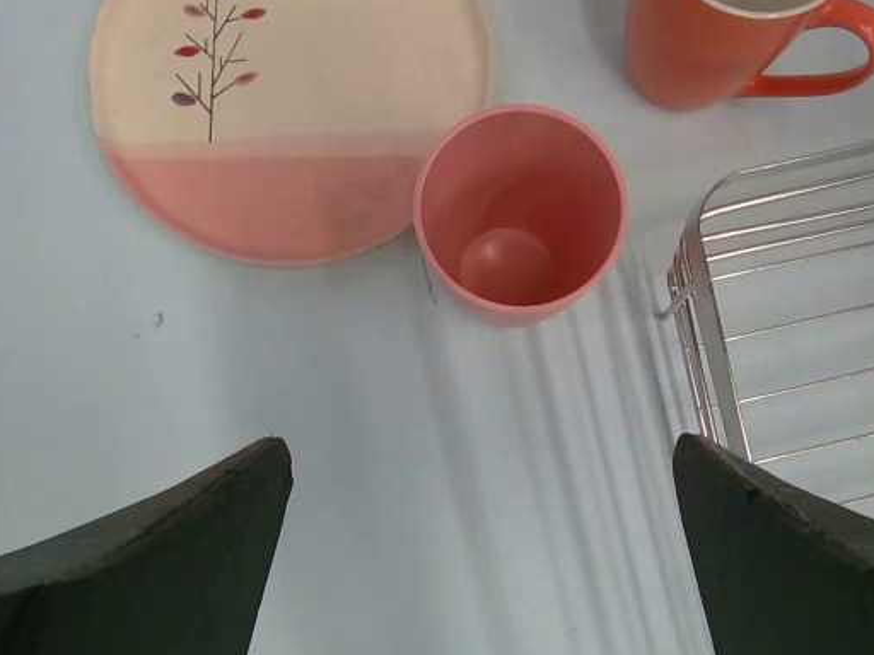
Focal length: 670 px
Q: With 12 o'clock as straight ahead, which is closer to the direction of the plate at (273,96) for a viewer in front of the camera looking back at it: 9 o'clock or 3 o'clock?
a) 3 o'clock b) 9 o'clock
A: a
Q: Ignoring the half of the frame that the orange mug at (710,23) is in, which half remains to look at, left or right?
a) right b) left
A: b
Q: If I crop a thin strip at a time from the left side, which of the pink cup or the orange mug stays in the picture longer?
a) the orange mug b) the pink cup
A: a
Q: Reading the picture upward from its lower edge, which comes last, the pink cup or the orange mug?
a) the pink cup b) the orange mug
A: b
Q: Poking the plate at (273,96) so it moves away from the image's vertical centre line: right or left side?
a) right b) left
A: a
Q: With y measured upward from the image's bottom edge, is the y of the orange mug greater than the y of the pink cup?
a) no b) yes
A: b
